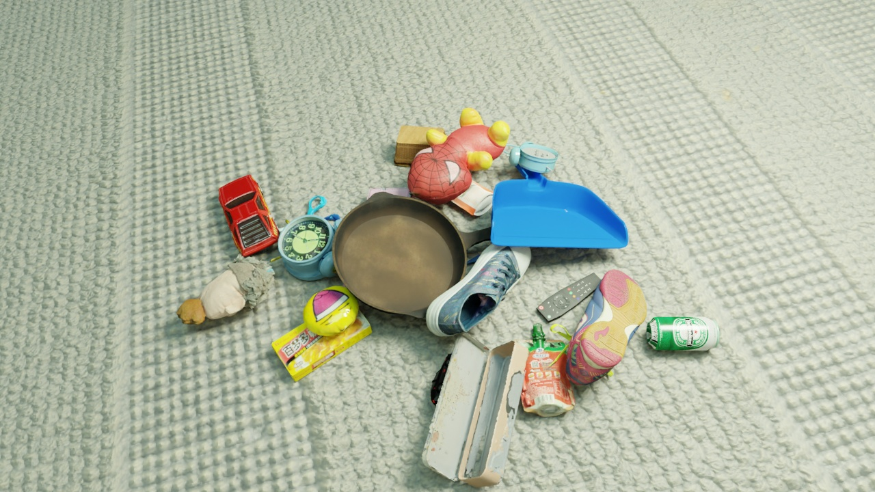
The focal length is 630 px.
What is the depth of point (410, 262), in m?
1.069
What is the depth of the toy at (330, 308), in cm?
103.6
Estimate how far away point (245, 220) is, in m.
1.166
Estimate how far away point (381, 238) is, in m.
1.121
